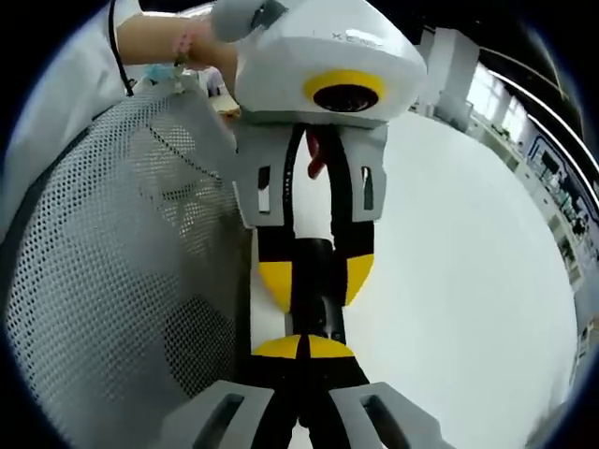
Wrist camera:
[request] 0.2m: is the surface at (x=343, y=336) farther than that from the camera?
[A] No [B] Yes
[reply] [A] No
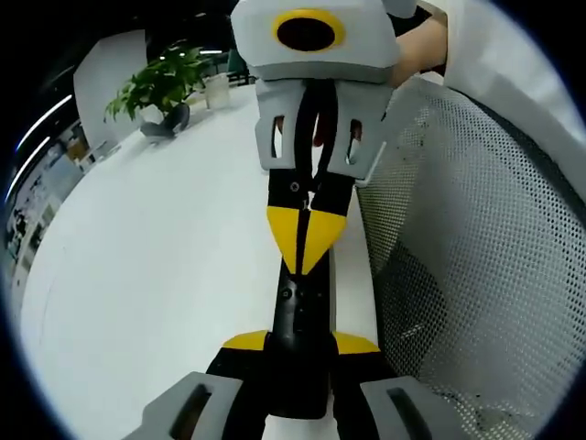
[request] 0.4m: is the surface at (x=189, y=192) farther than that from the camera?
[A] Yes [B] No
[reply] [B] No
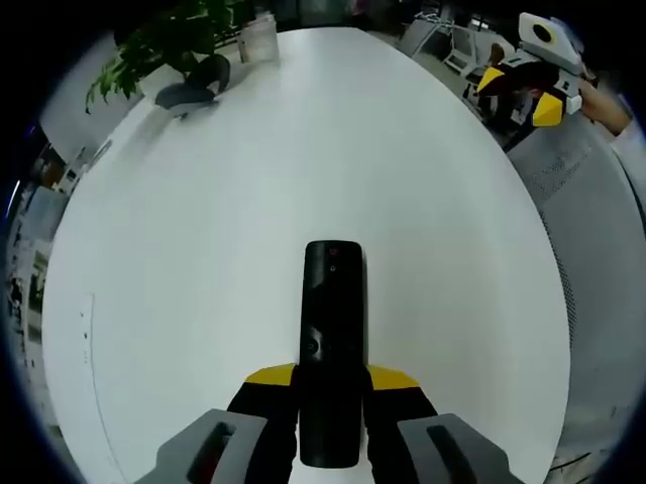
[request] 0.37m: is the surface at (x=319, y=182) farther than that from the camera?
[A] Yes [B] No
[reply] [B] No
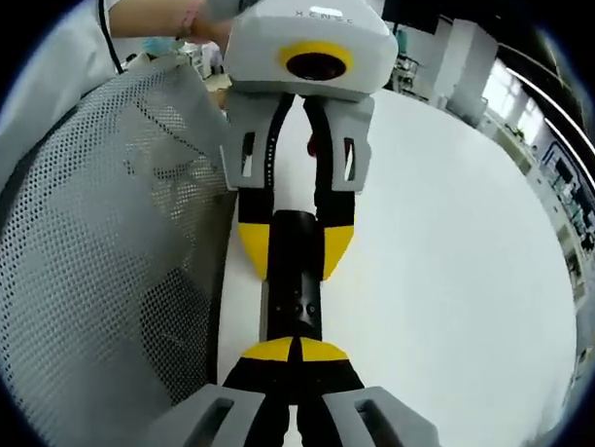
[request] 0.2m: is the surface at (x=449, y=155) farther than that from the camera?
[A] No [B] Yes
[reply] [B] Yes
